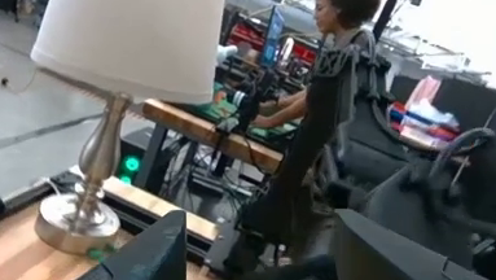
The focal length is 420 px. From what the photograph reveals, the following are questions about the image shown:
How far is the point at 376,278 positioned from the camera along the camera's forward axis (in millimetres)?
82

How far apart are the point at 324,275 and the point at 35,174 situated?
2725mm

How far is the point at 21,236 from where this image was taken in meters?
0.598

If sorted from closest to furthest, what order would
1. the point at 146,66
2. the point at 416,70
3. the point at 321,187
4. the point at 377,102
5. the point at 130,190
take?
1. the point at 321,187
2. the point at 377,102
3. the point at 146,66
4. the point at 130,190
5. the point at 416,70

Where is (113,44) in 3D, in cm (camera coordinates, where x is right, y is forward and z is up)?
(-15.7, 48.4, 11.0)

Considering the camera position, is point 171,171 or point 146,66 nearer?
point 146,66

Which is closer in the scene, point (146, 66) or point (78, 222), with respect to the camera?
point (146, 66)

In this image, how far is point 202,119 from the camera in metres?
1.846

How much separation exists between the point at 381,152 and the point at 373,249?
28.5cm

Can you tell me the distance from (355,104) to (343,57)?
9.6cm

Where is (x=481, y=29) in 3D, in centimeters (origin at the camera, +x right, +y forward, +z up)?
(228.8, 428.4, 108.6)

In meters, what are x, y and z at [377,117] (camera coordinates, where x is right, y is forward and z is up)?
(0.121, 0.402, 0.021)

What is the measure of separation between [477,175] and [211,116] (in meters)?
2.808

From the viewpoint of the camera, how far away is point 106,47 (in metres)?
0.483

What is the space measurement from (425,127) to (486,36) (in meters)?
1.199

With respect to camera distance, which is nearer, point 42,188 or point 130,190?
point 42,188

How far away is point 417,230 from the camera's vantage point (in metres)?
0.236

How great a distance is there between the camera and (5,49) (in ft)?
16.766

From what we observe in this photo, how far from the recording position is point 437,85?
450.6 centimetres

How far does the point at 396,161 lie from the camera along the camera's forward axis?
0.352 metres

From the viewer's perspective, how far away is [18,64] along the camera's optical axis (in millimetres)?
4842

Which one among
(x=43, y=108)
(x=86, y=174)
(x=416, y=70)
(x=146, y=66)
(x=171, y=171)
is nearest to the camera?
(x=146, y=66)

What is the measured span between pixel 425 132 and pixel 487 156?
0.536 metres
